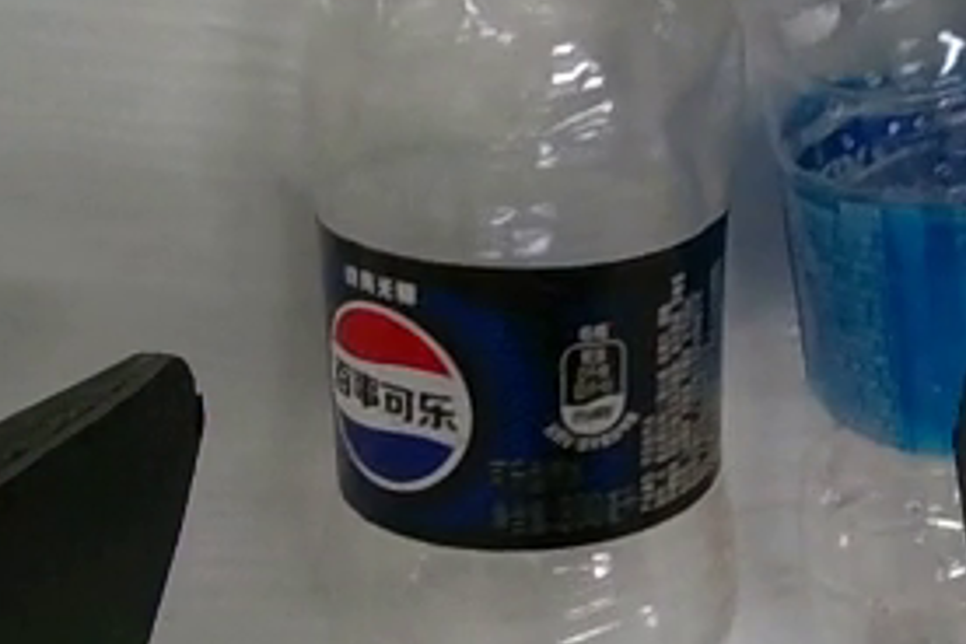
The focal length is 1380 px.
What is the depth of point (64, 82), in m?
0.193
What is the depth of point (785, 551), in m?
0.272
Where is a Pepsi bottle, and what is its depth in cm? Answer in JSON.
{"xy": [523, 29], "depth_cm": 16.4}
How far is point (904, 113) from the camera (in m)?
0.183
